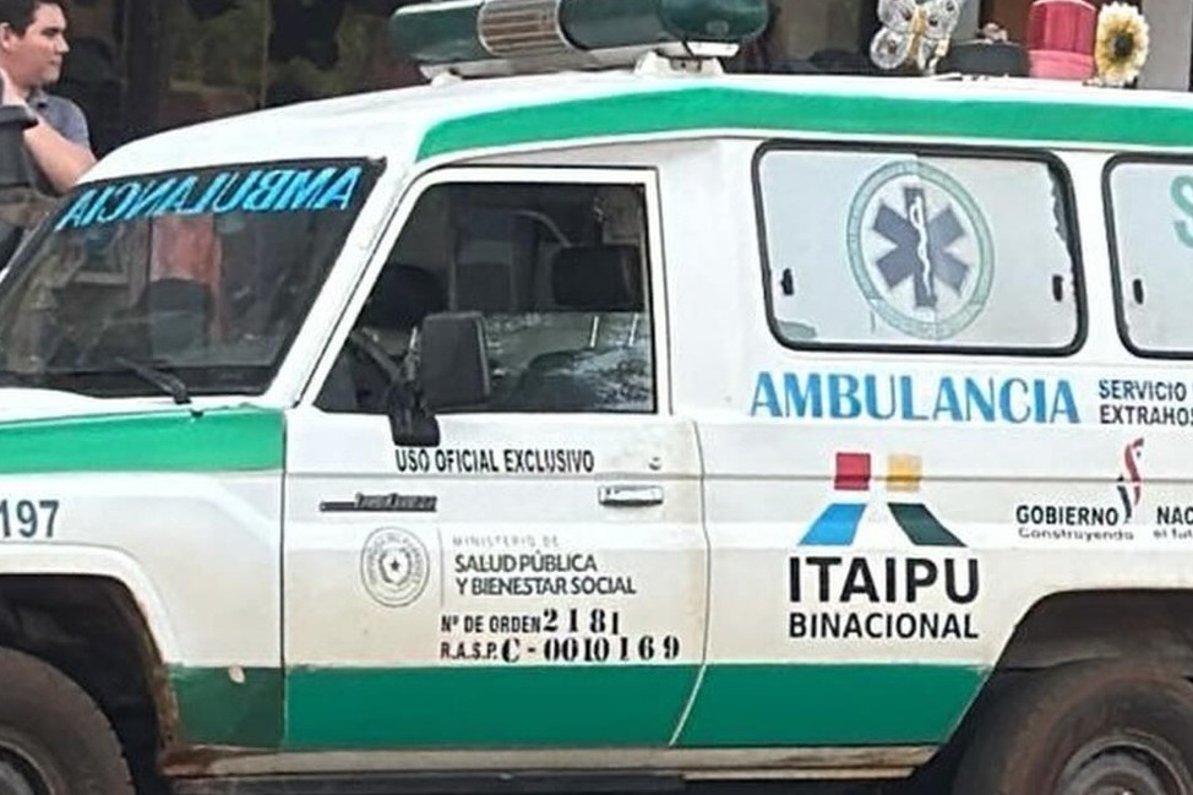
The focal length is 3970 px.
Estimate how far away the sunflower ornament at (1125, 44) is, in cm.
1087.5
